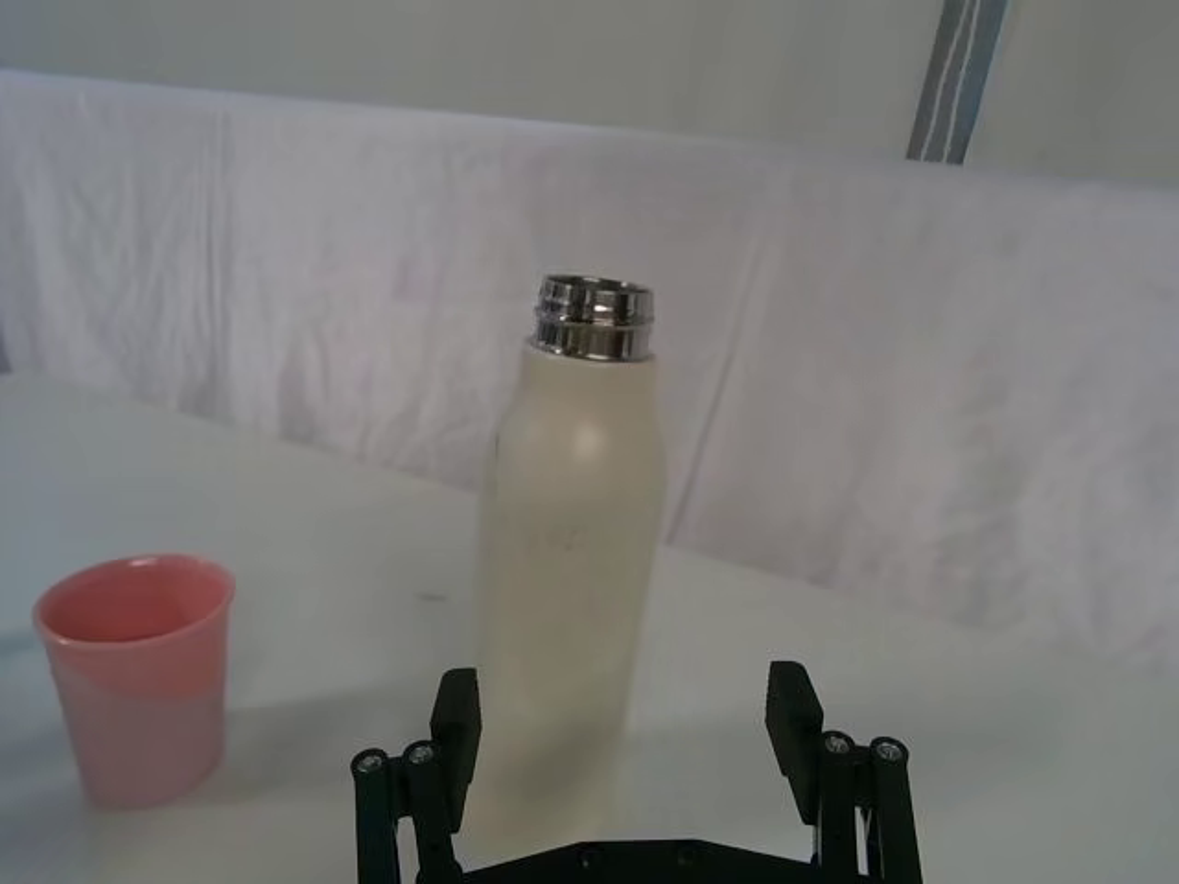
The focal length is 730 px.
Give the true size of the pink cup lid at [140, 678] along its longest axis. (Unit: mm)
100 mm.

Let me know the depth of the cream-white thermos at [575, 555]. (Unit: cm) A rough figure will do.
24 cm.

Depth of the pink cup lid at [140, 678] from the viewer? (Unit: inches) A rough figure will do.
10 in.

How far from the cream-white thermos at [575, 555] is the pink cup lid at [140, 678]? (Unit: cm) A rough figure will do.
17 cm.

